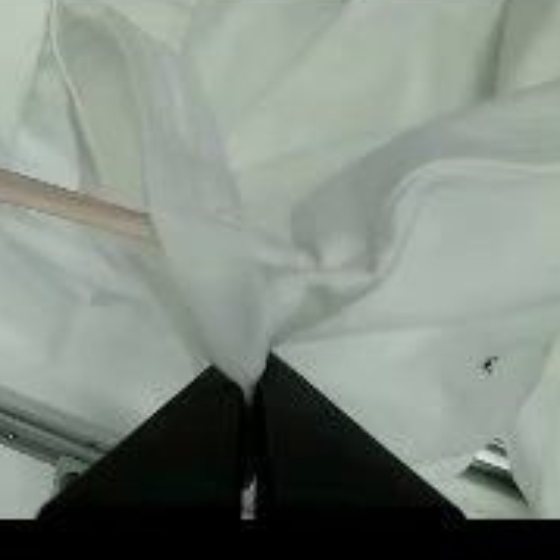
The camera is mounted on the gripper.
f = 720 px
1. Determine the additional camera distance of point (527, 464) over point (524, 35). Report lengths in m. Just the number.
0.06
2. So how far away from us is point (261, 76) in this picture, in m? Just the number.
0.40
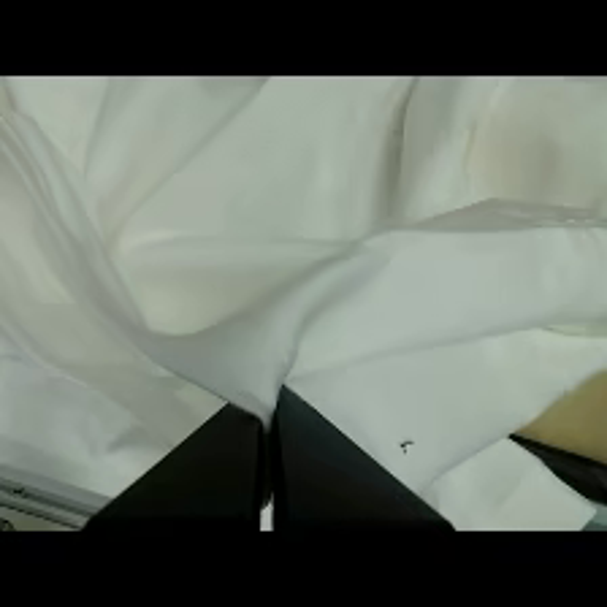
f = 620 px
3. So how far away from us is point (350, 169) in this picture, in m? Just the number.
0.36
